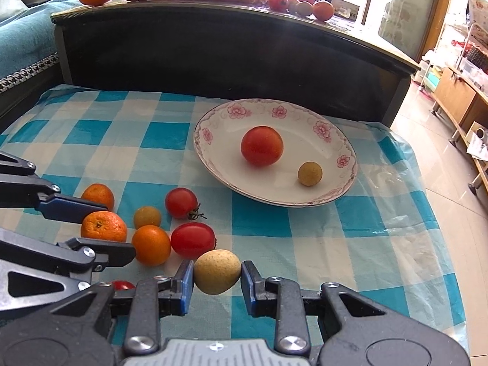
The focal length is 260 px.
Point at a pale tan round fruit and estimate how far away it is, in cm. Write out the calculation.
Pixel: (218, 272)
Endpoints: (217, 249), (217, 294)
Size in pixels = 294 - 249 = 45 px
True size: about 2.4 cm
Distance from the camera = focal length * true size / size in pixels = 260 * 2.4 / 45 = 13.9 cm
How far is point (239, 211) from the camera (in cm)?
23.9
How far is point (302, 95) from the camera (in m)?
0.34
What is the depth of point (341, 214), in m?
0.24
